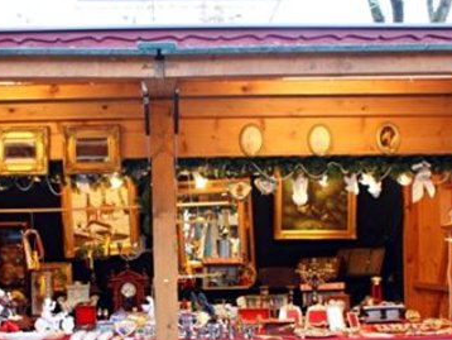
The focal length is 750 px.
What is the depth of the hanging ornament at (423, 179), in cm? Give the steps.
Opposite edges: (420, 162), (420, 200)
Physical span ≈ 28.7 cm
Apparent span = 200 − 162 = 38 px
Distance = focal length × physical span ÷ apparent span = 750 × 28.7 ÷ 38 = 566.4 cm
